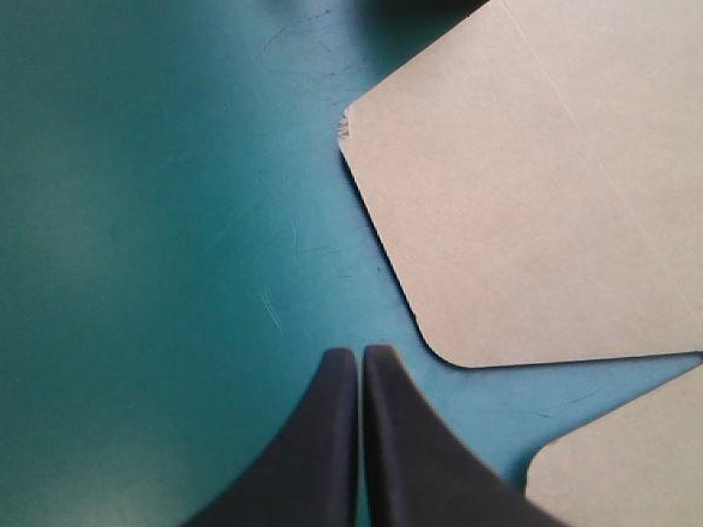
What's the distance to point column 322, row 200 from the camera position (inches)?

9.7 in

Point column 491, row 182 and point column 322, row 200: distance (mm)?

71 mm

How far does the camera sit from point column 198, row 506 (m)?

0.211 m

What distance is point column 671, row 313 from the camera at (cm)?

22.5 cm

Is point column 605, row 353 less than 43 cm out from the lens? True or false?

true

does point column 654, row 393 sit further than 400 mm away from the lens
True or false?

false

